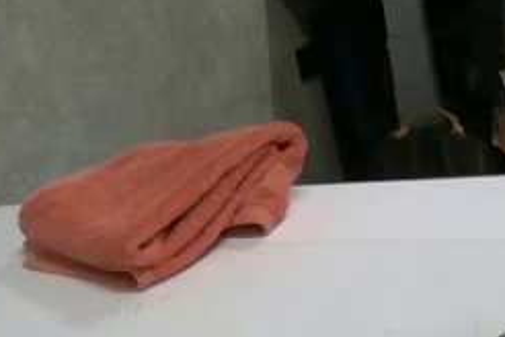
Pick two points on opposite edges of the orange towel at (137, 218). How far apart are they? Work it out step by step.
Physical size ≈ 27.9 cm
Endpoints: (30, 264), (304, 149)
Size in pixels = √((304 - 30)² + (264 - 149)²) = 297 px
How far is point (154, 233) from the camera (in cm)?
64.1
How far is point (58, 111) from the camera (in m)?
1.13
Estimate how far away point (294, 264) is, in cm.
62.9
